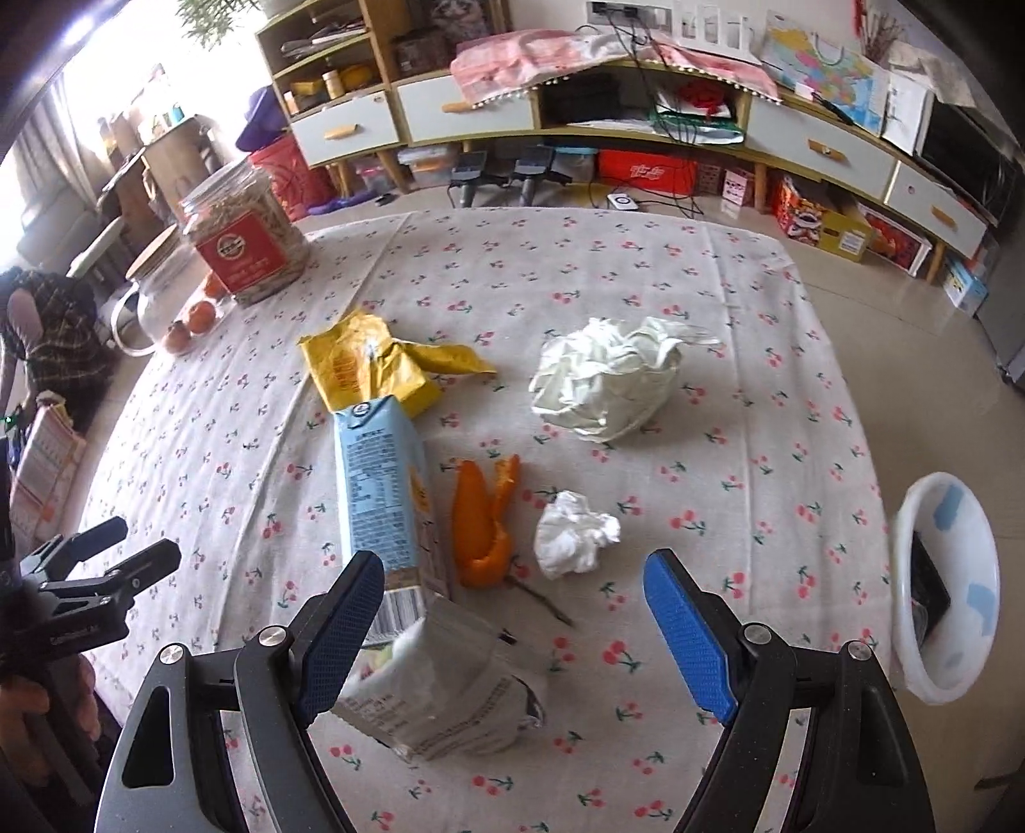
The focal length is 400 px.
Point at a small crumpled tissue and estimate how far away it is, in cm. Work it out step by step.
Location: (574, 535)
Opposite edges: (540, 570), (593, 511)
Apparent size = √((593 − 540)² + (570 − 511)²) = 79 px
Real size ≈ 3.6 cm
Depth = focal length × real size ÷ apparent size = 400 × 3.6 ÷ 79 = 18.2 cm
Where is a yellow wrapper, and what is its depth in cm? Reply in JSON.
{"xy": [365, 368], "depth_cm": 24.5}
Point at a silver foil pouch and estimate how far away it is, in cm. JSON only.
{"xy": [441, 693], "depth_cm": 12.4}
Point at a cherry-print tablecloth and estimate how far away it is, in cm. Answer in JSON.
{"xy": [706, 359], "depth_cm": 23.2}
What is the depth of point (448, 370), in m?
0.24
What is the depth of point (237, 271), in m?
0.30
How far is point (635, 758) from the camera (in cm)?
13.6
